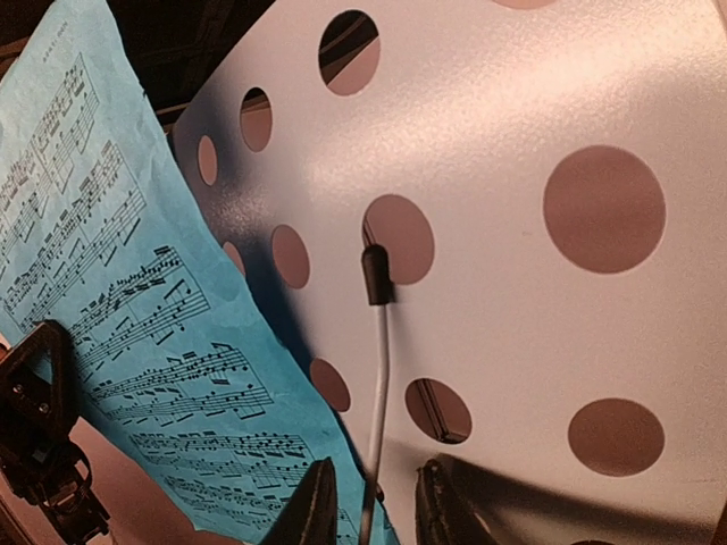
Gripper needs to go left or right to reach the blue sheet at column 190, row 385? Left
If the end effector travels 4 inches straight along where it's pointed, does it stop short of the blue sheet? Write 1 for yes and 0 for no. 0
